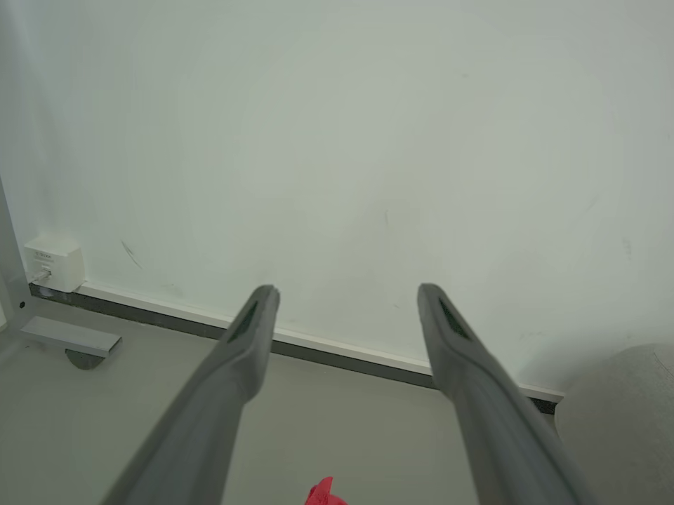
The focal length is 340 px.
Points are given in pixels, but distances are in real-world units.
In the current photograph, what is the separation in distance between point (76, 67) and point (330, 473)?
0.77 meters

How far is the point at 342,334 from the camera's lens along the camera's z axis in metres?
0.73

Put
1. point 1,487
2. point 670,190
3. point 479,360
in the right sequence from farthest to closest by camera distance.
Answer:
point 670,190 → point 1,487 → point 479,360

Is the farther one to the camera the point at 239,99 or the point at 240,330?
the point at 239,99

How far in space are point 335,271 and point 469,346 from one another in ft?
1.90

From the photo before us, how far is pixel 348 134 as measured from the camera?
0.54 meters

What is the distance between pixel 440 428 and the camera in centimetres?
68.9

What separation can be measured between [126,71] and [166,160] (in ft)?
0.46

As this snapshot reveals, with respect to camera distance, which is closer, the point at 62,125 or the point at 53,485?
the point at 53,485

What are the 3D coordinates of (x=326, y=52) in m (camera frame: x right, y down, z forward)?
(-0.016, -0.285, 0.498)

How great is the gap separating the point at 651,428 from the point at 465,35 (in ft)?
1.99

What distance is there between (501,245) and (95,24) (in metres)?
0.73

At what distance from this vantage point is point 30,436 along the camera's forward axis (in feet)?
1.64

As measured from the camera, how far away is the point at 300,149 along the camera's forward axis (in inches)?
22.03

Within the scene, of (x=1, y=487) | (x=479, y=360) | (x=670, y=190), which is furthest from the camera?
(x=670, y=190)

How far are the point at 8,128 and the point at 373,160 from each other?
63.0cm

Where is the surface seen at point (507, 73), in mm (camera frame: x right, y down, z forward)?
(243, -255, 490)

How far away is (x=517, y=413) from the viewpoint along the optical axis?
0.06 m

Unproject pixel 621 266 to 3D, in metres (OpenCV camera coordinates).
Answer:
(0.519, 0.026, 0.607)

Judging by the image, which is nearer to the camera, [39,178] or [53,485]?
[53,485]

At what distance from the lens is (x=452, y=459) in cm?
63.1

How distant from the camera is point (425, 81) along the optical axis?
50.4 centimetres

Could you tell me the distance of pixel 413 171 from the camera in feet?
1.85
